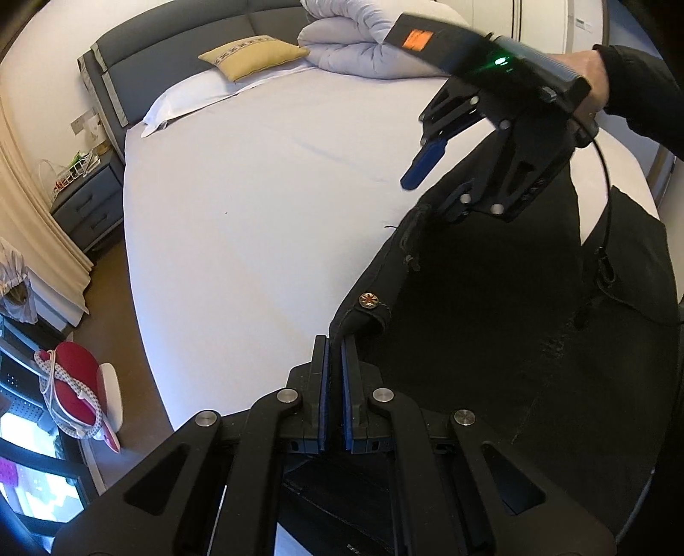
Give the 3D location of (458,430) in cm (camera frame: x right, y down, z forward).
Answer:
(3.5, 4.4, 6.2)

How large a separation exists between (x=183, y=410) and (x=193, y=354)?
0.056 m

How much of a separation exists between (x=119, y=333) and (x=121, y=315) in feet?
0.387

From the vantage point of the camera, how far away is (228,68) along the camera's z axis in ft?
3.168

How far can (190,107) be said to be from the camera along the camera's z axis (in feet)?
3.036

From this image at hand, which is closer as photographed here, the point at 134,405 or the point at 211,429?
the point at 211,429

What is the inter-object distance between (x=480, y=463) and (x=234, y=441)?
6.8cm

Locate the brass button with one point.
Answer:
(369,300)

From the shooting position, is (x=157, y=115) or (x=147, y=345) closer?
(x=147, y=345)

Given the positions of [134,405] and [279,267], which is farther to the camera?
[134,405]

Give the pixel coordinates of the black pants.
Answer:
(492, 342)

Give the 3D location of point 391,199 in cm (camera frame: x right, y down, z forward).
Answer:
(6.5, -9.9, 31.2)

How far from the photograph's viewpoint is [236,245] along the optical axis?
296 millimetres

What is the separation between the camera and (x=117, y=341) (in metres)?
1.048

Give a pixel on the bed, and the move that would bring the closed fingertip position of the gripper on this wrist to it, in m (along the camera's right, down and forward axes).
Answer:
[257, 214], offset (-0.104, -0.119, 0.193)

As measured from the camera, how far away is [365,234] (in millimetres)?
281

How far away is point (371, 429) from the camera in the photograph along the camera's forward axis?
68 mm

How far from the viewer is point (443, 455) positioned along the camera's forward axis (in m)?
0.064

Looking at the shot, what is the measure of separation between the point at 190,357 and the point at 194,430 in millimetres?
185

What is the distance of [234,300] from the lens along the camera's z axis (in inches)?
9.86
